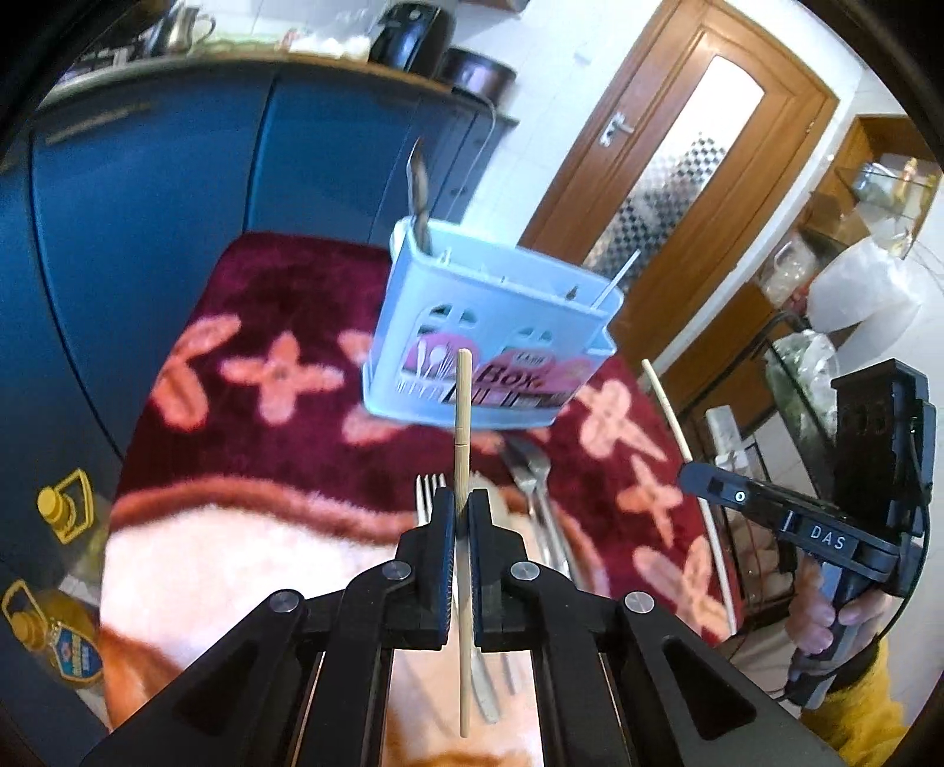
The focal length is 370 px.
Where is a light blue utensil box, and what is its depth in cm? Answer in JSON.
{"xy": [490, 331], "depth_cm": 23.9}
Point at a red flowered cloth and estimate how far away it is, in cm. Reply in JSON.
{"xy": [284, 307], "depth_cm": 32.1}
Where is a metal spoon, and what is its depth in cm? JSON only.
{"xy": [420, 177], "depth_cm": 19.8}
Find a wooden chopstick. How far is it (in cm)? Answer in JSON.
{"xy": [464, 413], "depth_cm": 12.4}
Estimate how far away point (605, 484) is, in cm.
32.8
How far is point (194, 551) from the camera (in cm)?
15.3
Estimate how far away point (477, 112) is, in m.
0.937
